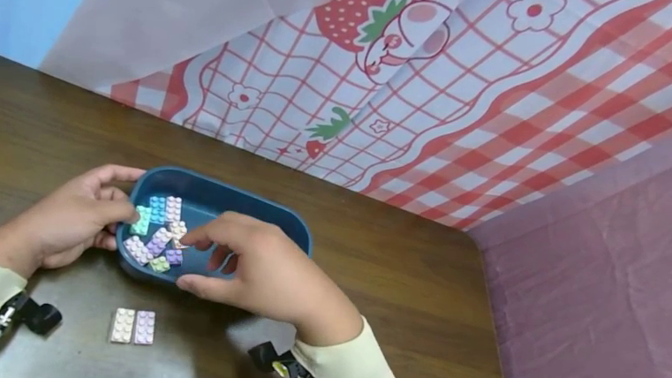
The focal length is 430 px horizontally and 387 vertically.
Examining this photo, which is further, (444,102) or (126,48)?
(444,102)

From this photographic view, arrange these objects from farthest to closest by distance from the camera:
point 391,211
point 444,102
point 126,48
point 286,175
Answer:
point 391,211
point 286,175
point 444,102
point 126,48

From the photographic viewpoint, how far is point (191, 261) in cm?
50.7

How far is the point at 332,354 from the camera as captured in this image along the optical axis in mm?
382

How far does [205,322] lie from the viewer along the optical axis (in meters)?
0.50

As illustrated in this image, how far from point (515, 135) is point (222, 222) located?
43.7 cm

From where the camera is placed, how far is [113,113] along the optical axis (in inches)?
23.29

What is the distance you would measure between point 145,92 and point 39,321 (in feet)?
1.24

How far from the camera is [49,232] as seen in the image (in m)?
0.36

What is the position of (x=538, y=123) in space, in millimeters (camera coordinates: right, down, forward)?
(256, -93, 636)

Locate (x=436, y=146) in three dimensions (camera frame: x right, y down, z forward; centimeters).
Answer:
(13.9, -6.7, 66.6)

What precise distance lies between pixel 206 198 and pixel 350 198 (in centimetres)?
28.0

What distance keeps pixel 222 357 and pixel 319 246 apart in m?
0.24

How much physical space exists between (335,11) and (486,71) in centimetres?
19.0

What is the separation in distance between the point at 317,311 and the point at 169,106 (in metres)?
0.41

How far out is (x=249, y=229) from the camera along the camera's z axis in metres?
0.40

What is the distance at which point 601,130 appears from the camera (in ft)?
2.25

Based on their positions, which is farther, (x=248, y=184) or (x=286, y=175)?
(x=286, y=175)

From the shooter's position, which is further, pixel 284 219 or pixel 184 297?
pixel 284 219

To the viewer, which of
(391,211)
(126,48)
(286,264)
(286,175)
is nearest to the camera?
(286,264)

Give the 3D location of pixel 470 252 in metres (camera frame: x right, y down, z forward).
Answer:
(0.245, 0.132, 0.868)

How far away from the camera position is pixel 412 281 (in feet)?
2.41

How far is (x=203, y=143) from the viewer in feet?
2.16
